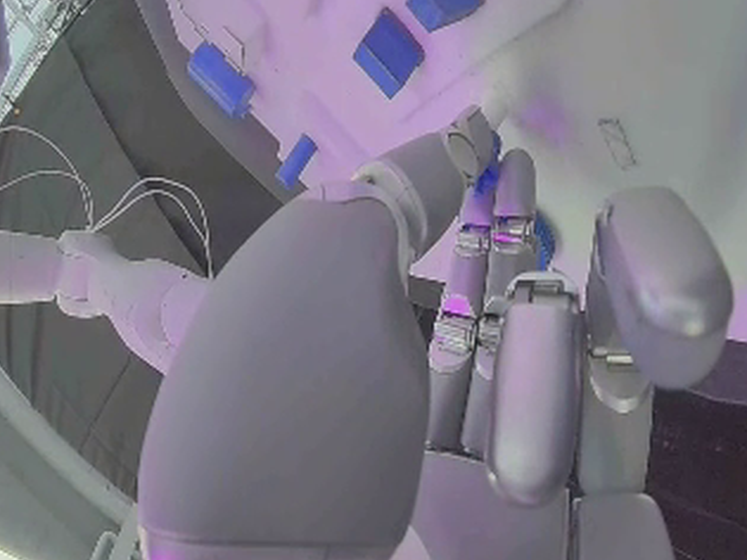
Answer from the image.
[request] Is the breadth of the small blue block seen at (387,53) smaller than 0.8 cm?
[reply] no
